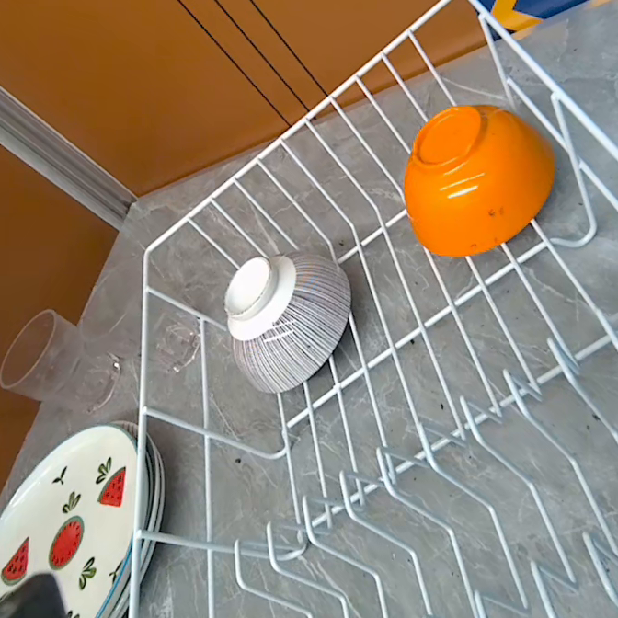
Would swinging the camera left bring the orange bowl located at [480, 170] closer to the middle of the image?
no
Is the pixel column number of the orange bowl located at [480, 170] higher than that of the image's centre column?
yes
